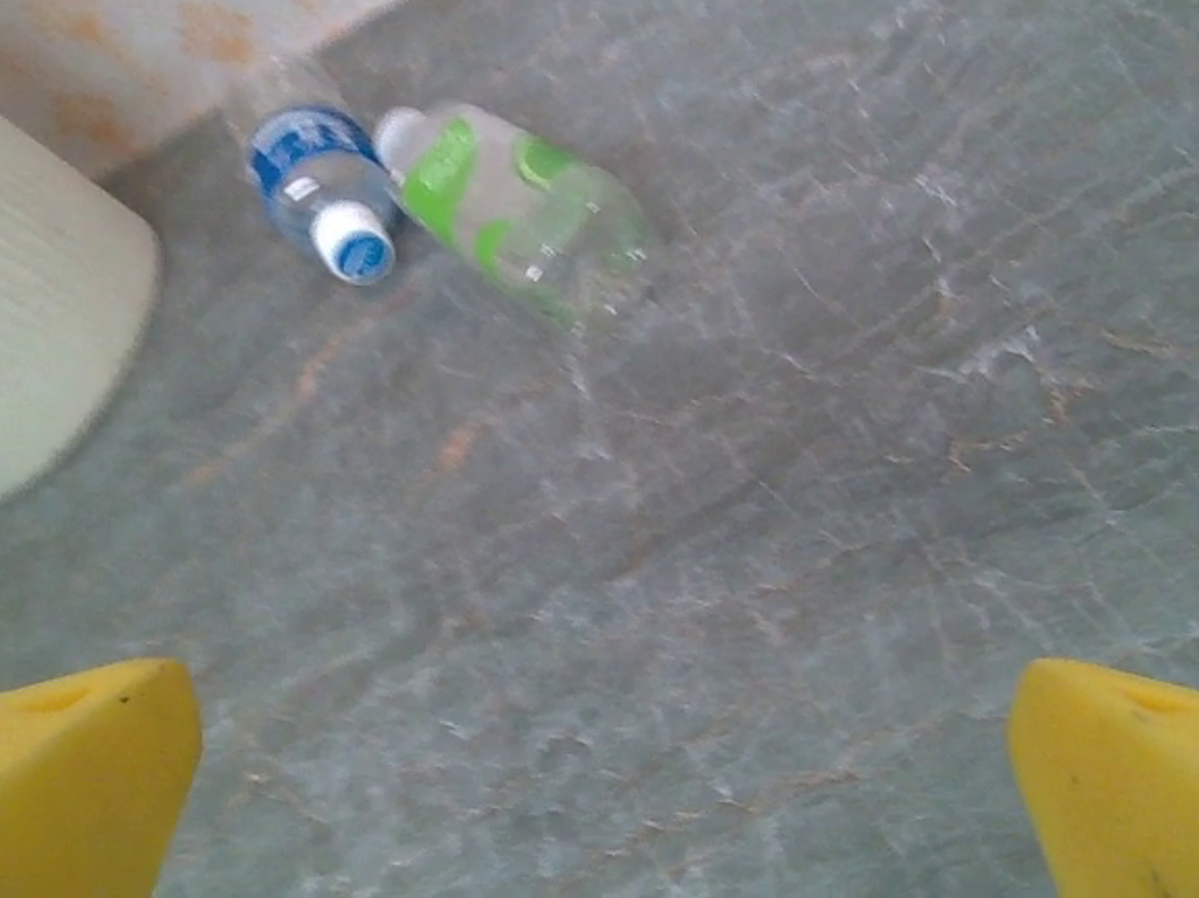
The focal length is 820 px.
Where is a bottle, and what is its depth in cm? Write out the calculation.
Pixel: (534, 215)
Edges: (477, 265), (551, 146)
Size in pixels = sqrt((551 - 477)^2 + (265 - 146)^2) = 140 px
Real size: about 5.2 cm
Distance from the camera = focal length * real size / size in pixels = 820 * 5.2 / 140 = 30.5 cm
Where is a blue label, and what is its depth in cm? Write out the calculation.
Pixel: (292, 136)
Edges: (248, 164), (361, 127)
Size in pixels = sqrt((361 - 248)^2 + (164 - 127)^2) = 119 px
Real size: about 5.7 cm
Distance from the camera = focal length * real size / size in pixels = 820 * 5.7 / 119 = 39.3 cm
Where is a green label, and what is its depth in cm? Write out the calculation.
Pixel: (441, 173)
Edges: (426, 225), (453, 122)
Size in pixels = sqrt((453 - 426)^2 + (225 - 122)^2) = 106 px
Real size: about 4.5 cm
Distance from the camera = focal length * real size / size in pixels = 820 * 4.5 / 106 = 34.8 cm
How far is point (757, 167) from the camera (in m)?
0.324
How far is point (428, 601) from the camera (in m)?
0.312
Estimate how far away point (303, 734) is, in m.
0.314
